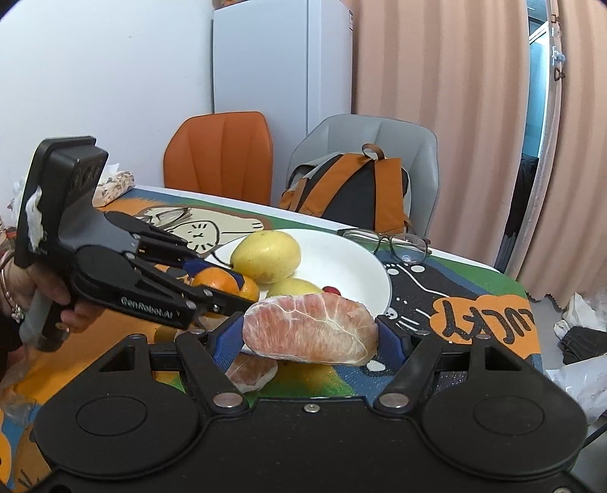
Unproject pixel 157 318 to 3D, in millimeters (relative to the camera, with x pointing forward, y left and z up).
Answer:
(150, 93, -41)

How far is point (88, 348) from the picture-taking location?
0.224m

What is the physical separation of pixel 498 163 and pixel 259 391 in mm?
1441

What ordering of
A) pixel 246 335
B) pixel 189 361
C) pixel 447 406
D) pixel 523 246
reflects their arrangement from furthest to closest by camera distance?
pixel 523 246
pixel 246 335
pixel 189 361
pixel 447 406

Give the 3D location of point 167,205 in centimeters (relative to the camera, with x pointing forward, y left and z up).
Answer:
(56.0, 31.6, 9.9)

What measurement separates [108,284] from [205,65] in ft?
4.332

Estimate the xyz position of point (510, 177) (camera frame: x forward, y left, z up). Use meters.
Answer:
(1.100, -0.977, 0.358)

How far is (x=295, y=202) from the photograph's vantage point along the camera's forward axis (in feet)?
2.416

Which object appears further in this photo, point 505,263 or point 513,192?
point 505,263

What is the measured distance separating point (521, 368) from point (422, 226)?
66.5 centimetres

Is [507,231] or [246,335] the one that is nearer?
[246,335]

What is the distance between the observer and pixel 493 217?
1.241 metres

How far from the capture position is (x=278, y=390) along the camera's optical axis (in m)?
0.215

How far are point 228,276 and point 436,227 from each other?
142.3 centimetres

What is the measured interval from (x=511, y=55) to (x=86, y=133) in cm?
179.3

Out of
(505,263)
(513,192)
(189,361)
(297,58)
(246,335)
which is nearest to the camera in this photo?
(189,361)

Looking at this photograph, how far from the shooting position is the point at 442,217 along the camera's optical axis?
4.549 feet

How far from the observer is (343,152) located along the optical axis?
2.712ft

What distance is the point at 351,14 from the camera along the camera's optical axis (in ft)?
3.433

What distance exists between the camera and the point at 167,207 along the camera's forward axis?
549 millimetres

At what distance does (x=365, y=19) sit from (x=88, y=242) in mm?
1542

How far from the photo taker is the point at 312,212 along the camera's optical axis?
694mm

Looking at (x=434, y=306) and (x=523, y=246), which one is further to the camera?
(x=523, y=246)
